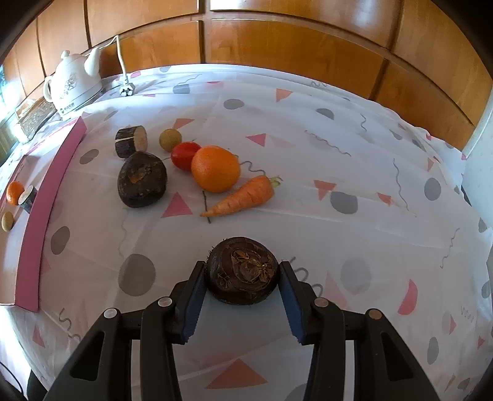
I'd like to know the width of the dark brown round fruit seen at (242, 269). I need it in centimeters. Leave out the unit.
4.4
How far from the small yellow fruit seen at (170, 139) is the carrot seen at (243, 197)? I need it in centimeters. Leave out the unit.
10.5
Which of the patterned tablecloth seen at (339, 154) and the tomato is at the front, depth-wise?
tomato
